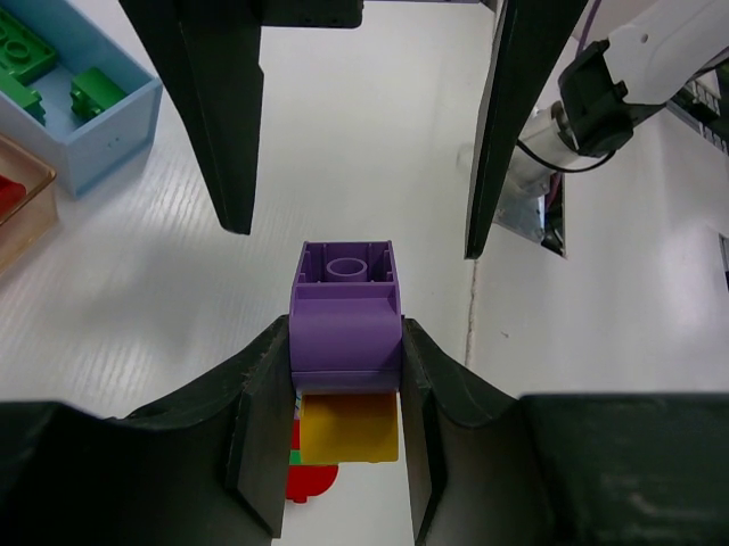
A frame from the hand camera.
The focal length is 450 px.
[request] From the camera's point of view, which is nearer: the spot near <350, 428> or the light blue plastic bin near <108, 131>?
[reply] the spot near <350, 428>
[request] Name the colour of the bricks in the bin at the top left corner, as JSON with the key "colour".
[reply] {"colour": "green"}
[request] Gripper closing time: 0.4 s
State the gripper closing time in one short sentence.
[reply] The gripper closing time is 0.4 s.
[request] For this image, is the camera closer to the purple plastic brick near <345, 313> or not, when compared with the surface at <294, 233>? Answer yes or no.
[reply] yes
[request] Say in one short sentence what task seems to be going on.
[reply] A robot seems to be sorting toy bricks into bins by colour.
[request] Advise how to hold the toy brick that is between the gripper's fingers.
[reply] Grip firmly by its sides
